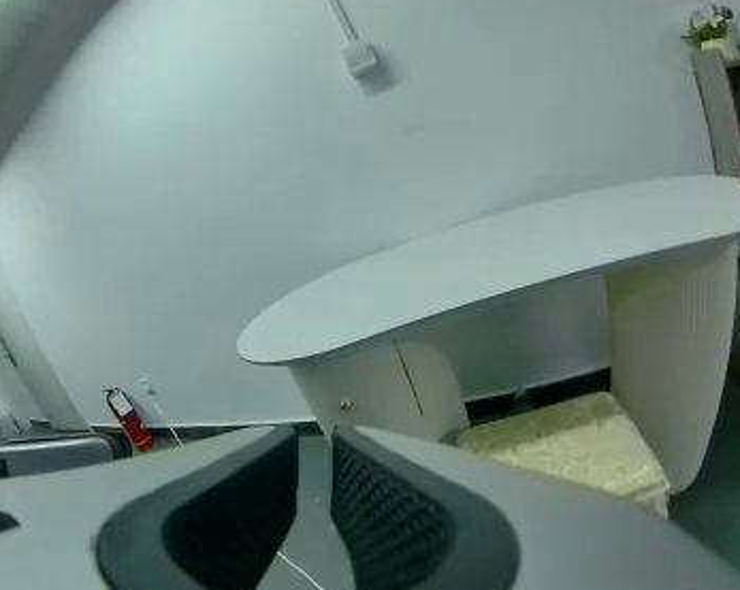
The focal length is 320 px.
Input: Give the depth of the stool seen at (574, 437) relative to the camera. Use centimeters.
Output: approximately 53.4 centimeters
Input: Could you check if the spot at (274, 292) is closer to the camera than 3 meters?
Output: yep
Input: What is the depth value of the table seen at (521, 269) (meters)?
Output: approximately 0.556 meters
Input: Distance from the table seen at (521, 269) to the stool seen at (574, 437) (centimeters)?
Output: approximately 32.0 centimeters
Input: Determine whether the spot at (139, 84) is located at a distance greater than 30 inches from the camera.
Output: yep
